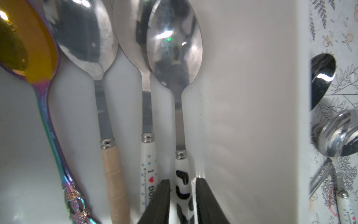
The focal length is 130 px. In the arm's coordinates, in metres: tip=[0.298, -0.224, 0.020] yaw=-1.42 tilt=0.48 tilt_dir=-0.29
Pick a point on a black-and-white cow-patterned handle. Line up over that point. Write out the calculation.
Black-and-white cow-patterned handle: at (182, 174)
Where the gripper would land: (181, 184)
Error right in the picture ≈ 0.000 m
Error up in the picture ≈ 0.009 m
Picture right, in the arm's axes = (cos(yaw), sin(yaw)) = (cos(-1.42), sin(-1.42)) = (0.150, -0.989)
Picture up, in the arm's axes = (-sin(yaw), cos(yaw)) = (0.989, 0.150)
Move = error right * picture right + error up * picture up = 0.000 * (0.150, -0.989) + 0.009 * (0.989, 0.150) = (0.009, 0.001) m
Goal = tip + move = (0.298, -0.224) + (0.009, 0.001) = (0.307, -0.223) m
Length of the move = sqrt(0.009^2 + 0.001^2) = 0.009 m
Lined up already (within 0.02 m)? 0.009 < 0.02, so yes
